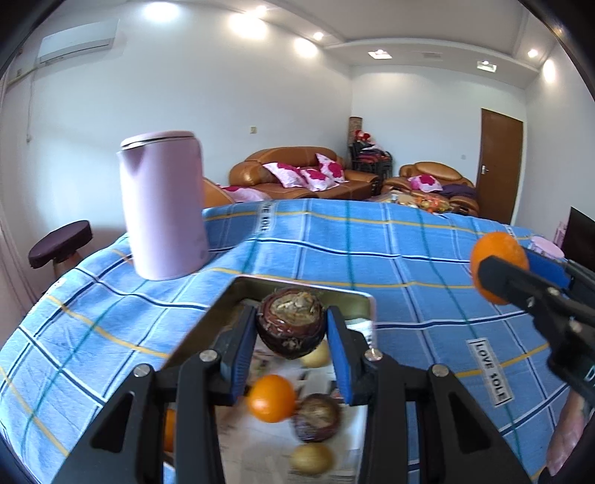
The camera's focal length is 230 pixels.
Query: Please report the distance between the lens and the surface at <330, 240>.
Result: 383 millimetres
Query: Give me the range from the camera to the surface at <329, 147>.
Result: 3609 millimetres
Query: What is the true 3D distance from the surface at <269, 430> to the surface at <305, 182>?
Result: 2382 millimetres
